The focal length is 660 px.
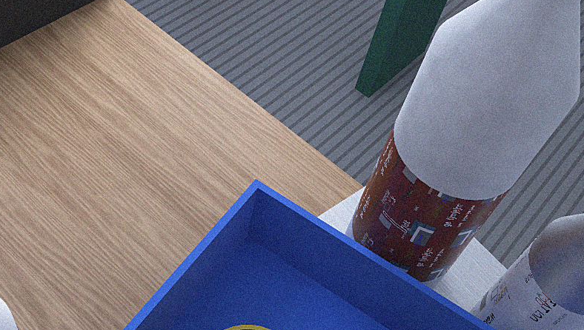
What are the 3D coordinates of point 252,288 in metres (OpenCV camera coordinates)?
(-0.031, 0.098, 0.522)

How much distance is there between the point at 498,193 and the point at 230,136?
0.275 meters

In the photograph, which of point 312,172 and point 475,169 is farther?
point 312,172

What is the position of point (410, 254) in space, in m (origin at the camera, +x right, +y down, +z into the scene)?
(0.085, 0.064, 0.477)

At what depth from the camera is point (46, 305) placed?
49.0cm

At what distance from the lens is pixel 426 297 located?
466 millimetres

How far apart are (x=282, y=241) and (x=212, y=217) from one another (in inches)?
2.82

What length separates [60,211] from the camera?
53.8 centimetres

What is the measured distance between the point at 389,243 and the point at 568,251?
122mm

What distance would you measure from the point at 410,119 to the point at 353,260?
0.128m

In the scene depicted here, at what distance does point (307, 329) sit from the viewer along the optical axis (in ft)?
1.673

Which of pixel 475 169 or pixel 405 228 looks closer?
pixel 475 169

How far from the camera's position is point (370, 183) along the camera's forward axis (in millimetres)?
484

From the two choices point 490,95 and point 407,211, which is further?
point 407,211

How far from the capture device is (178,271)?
442 mm

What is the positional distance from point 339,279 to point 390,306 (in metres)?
0.045

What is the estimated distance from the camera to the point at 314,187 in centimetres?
59.6

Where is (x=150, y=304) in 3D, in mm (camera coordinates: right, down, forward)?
(-91, 90, 424)

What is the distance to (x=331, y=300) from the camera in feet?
1.732

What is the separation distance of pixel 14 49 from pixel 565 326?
53.5 cm

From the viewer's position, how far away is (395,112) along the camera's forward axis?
1.947 metres

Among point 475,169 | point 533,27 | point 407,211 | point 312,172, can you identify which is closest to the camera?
point 533,27

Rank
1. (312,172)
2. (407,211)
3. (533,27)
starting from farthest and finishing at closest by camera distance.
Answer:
(312,172) > (407,211) > (533,27)
